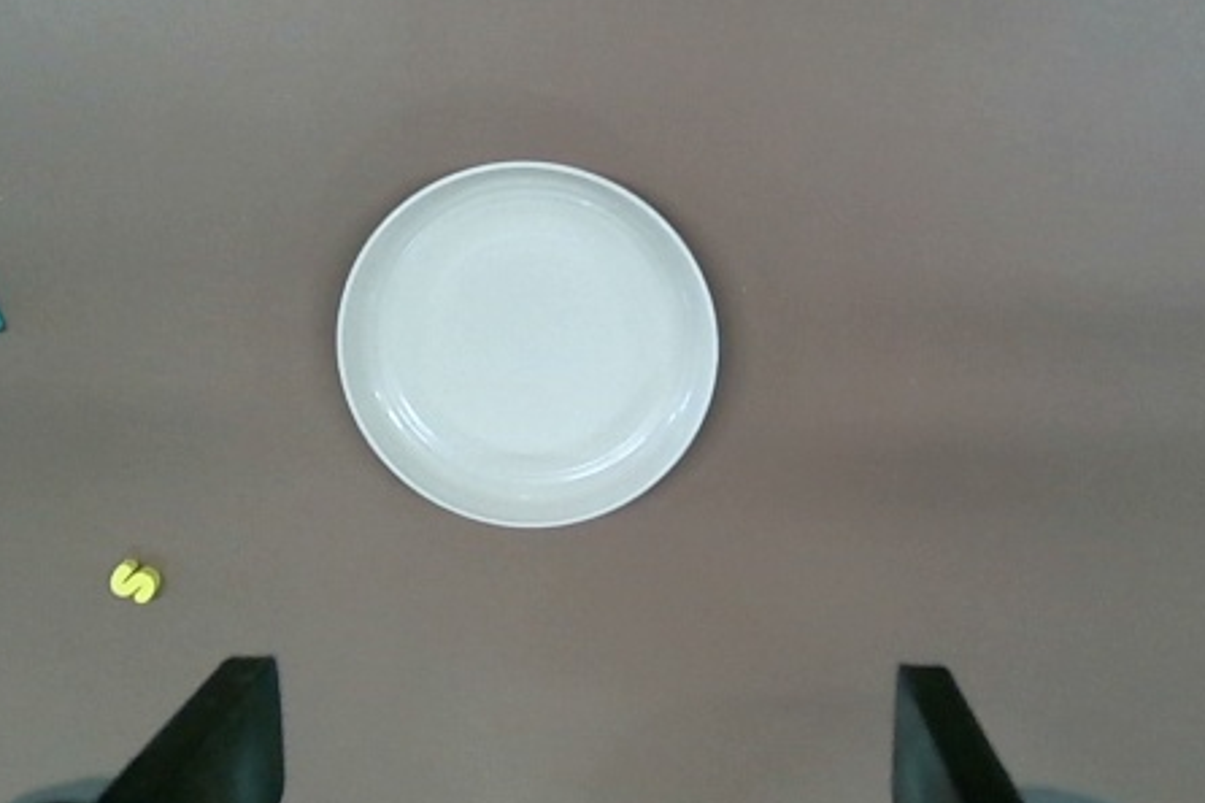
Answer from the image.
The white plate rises 18 mm from the table.
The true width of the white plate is 199 mm.
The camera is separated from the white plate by 569 mm.
